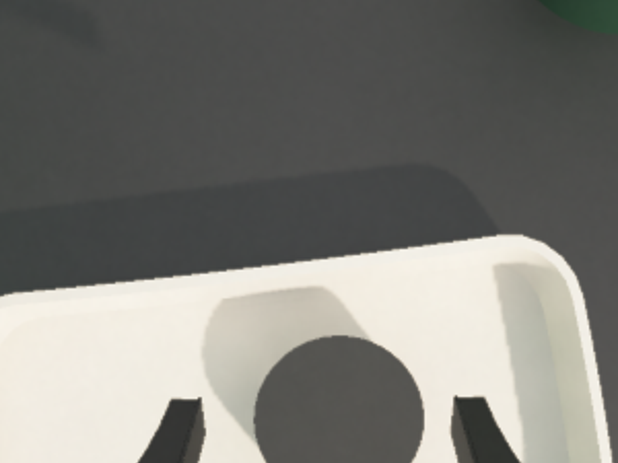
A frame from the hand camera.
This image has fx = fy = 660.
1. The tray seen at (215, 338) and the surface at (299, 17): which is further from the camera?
Probably the surface at (299, 17).
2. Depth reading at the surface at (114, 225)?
Its depth is about 243 millimetres.
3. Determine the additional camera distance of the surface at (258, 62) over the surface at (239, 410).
I'd say 40 millimetres.
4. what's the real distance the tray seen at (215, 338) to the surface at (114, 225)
Straight line: 59 millimetres.
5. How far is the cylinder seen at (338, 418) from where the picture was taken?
It's roughly 204 millimetres from the lens.
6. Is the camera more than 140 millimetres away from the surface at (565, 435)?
yes
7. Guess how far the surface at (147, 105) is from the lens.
Approximately 257 millimetres.
